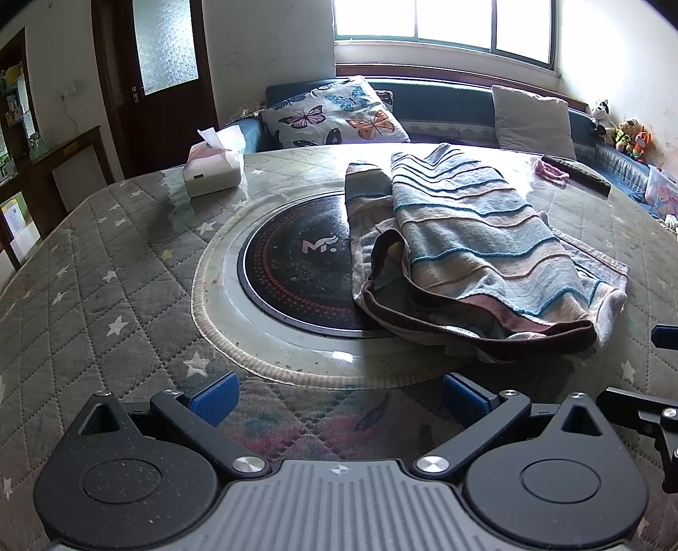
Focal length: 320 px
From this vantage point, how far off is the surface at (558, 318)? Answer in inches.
It's roughly 7 in from the lens.
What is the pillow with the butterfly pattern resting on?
The blue sofa
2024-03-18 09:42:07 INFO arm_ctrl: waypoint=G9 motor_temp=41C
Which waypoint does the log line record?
The log line records waypoint G9.
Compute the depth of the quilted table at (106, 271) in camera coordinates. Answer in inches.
Somewhere near 12 in.
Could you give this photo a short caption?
Striped cloth on a quilted round table
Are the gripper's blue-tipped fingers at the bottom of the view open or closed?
Open
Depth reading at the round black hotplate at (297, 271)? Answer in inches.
About 11 in from the camera.
